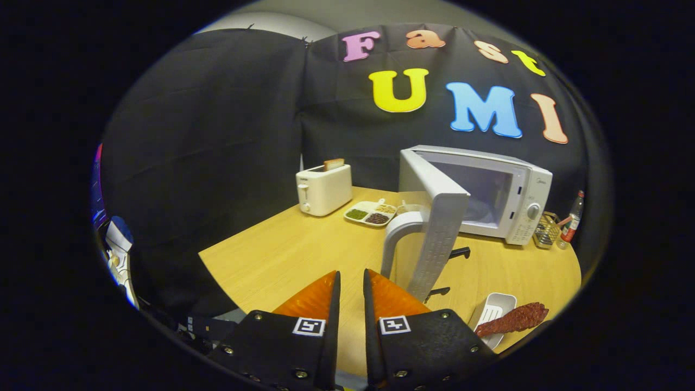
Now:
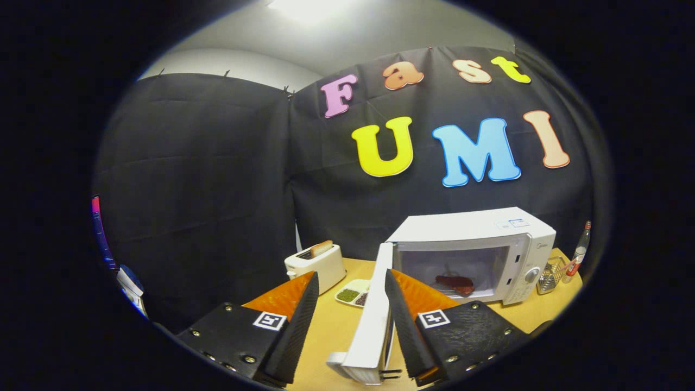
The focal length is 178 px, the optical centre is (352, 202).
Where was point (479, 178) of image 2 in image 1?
[484, 128]
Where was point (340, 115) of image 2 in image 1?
[359, 60]
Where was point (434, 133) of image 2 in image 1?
[448, 86]
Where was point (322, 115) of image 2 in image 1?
[340, 59]
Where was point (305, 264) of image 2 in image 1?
[318, 175]
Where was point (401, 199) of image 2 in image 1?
[410, 133]
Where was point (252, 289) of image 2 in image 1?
[253, 219]
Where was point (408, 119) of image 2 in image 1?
[425, 71]
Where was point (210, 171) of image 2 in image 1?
[225, 100]
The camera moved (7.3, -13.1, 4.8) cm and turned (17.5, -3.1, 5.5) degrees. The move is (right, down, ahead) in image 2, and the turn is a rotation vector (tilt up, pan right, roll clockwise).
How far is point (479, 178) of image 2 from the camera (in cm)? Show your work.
Match in image 1: (484, 128)
Lens distortion: too large to triangulate
Depth by eye ≈ 58.4 cm
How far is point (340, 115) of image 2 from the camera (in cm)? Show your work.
Match in image 1: (359, 60)
Lens distortion: too large to triangulate
Depth by eye ≈ 90.2 cm
